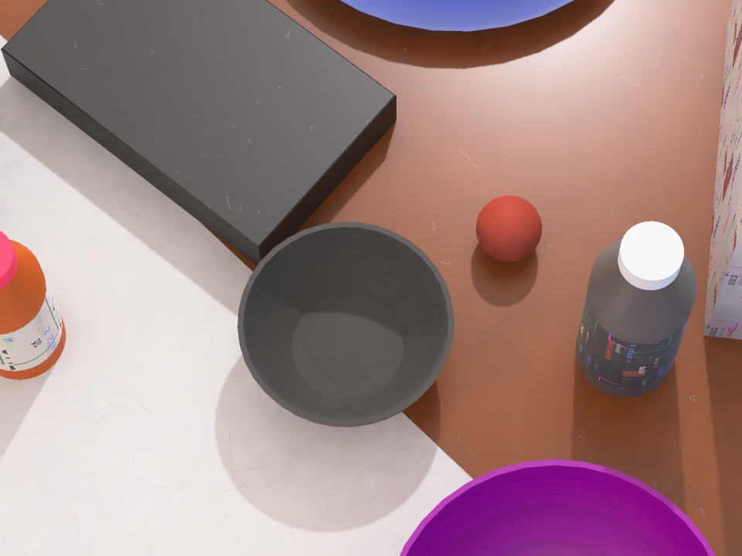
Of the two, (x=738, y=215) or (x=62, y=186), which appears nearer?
(x=738, y=215)

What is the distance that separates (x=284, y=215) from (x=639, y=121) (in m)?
0.21

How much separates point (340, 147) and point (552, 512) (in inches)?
8.91

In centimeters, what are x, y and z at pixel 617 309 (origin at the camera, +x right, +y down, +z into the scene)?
(11.9, 1.5, 111.1)

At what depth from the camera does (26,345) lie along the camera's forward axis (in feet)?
3.86

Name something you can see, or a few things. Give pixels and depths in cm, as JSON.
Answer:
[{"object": "box", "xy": [209, 104], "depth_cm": 123.8}, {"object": "bottle", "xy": [635, 311], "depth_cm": 110.6}]

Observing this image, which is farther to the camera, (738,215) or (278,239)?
(278,239)

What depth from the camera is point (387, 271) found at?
1219 millimetres

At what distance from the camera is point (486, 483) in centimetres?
114.0

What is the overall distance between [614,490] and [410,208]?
0.20 metres

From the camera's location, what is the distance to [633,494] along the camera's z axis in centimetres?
114.2

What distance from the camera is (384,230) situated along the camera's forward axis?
3.937ft

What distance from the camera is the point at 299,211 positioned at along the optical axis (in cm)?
122.7

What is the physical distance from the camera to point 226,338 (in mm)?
1226

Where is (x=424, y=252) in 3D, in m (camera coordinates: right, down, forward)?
(0.028, -0.013, 1.195)

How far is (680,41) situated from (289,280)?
26.3cm

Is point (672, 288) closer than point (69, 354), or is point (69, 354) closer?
point (672, 288)

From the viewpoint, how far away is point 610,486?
3.759 ft
